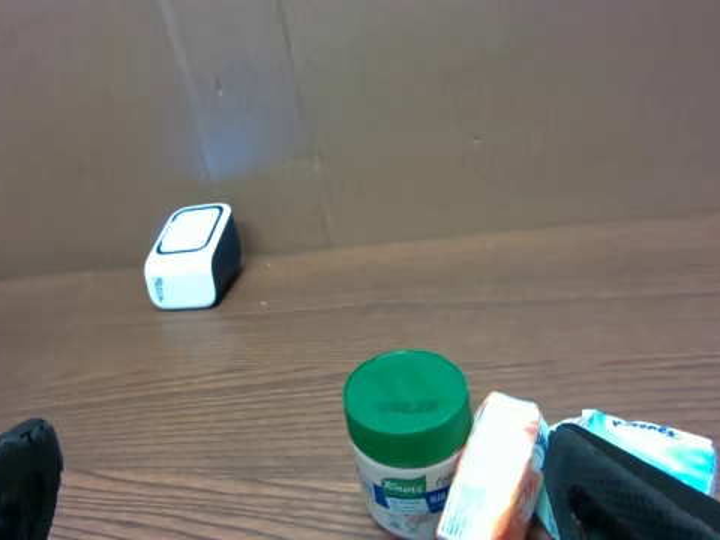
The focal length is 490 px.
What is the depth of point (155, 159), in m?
0.673
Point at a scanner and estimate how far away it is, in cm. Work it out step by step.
Pixel: (194, 255)
Endpoints: (147, 256), (240, 256)
Size in pixels = 240 - 147 = 93 px
True size ~ 11.3 cm
Depth = focal length * true size / size in pixels = 490 * 11.3 / 93 = 59.5 cm
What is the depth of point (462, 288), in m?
0.490
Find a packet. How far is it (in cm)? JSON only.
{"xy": [494, 473], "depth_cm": 22.4}
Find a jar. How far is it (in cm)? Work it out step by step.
Pixel: (407, 441)
Endpoints: (354, 454), (468, 435)
Size in pixels = sqrt((468 - 354)**2 + (454 - 435)**2) = 116 px
True size ~ 5.8 cm
Depth = focal length * true size / size in pixels = 490 * 5.8 / 116 = 24.5 cm
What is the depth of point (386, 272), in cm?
55.6
